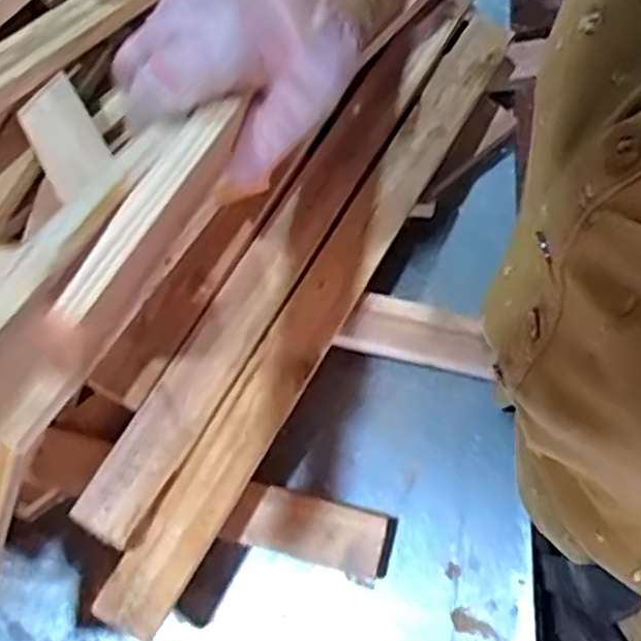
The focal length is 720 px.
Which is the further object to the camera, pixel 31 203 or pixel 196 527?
pixel 31 203

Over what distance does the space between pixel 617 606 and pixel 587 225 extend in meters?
0.269

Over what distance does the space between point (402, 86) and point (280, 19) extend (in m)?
0.289

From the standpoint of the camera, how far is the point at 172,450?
1.477ft

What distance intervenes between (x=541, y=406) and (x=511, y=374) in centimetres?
4.0

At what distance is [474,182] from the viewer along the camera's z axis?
0.586m

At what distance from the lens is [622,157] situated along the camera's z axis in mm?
199

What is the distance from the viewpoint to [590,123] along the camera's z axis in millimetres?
223

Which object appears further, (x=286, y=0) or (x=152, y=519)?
(x=152, y=519)

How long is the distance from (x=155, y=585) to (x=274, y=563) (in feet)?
0.338

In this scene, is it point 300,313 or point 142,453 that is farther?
point 300,313

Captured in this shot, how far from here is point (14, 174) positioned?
479 millimetres

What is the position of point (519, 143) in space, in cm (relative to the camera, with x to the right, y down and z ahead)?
(16.7, -14.9, 59.5)

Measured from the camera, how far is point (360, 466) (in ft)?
1.699

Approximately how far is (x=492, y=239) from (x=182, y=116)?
1.111 ft

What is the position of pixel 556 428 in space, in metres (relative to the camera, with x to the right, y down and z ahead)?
(0.093, 0.043, 0.284)

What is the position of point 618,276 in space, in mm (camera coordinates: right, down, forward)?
(85, -13, 203)

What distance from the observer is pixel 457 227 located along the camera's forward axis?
0.579 m

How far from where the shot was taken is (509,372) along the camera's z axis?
334 millimetres

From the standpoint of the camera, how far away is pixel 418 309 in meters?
0.525

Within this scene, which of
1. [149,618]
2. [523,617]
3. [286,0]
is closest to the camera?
[286,0]

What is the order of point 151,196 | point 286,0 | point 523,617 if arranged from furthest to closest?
point 523,617, point 286,0, point 151,196

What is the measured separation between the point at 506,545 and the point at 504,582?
24 mm
